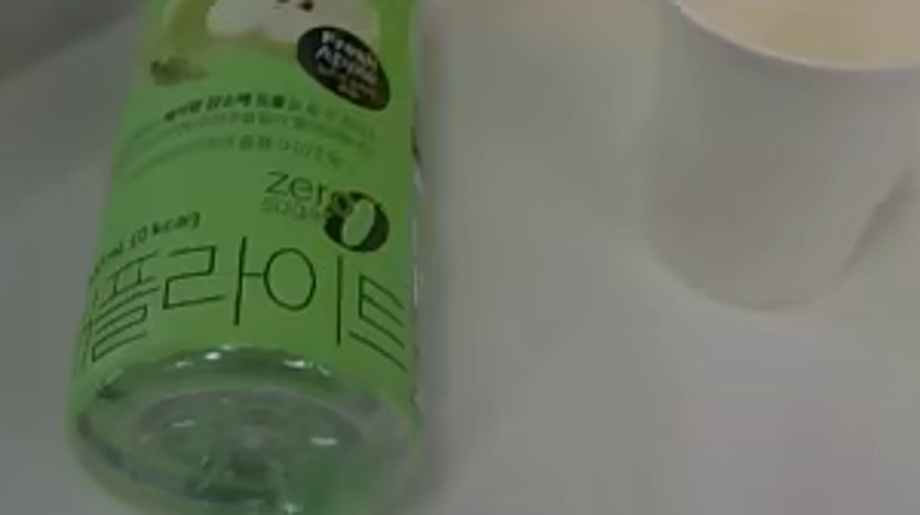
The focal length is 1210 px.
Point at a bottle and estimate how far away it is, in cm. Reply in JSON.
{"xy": [249, 314], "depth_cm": 19.9}
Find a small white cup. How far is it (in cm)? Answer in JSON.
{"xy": [792, 130], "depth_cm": 23.6}
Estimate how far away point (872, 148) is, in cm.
24.2
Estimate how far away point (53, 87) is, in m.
0.316
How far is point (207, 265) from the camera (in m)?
0.204
